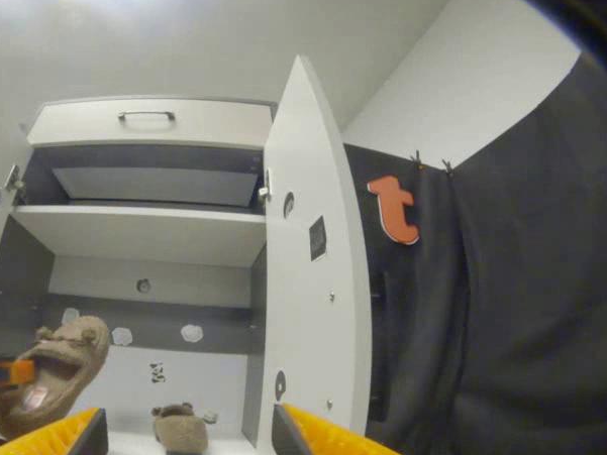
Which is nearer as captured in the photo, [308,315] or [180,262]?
[308,315]

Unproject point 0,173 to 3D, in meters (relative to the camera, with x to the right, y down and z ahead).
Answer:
(-0.474, -0.133, 0.353)

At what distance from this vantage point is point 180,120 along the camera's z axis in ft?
2.021

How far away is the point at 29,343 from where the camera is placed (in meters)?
0.462

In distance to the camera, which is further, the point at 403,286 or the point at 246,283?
the point at 403,286

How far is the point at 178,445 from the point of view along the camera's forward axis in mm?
325

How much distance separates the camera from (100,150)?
0.550m

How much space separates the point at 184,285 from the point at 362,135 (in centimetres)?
199.5

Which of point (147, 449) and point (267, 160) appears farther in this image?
point (267, 160)

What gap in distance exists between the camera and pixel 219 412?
579mm

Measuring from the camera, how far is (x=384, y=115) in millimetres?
2094

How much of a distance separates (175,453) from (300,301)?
0.315 metres

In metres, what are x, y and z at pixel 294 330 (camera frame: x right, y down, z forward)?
(-0.006, 0.125, 0.338)

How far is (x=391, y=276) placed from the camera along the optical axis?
983 mm

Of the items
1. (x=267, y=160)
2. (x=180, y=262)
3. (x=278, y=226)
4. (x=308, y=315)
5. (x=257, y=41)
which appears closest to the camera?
(x=308, y=315)

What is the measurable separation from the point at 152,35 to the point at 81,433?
6.715 ft

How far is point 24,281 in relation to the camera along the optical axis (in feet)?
1.524

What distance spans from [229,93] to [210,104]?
4.959 ft

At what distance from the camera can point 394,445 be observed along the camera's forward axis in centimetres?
77.2

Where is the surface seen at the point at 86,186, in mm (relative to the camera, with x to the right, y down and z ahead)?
(-507, -135, 648)

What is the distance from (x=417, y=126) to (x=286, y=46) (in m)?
0.926

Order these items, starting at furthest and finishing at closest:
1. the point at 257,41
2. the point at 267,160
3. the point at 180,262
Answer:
1. the point at 257,41
2. the point at 180,262
3. the point at 267,160

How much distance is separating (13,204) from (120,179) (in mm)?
270
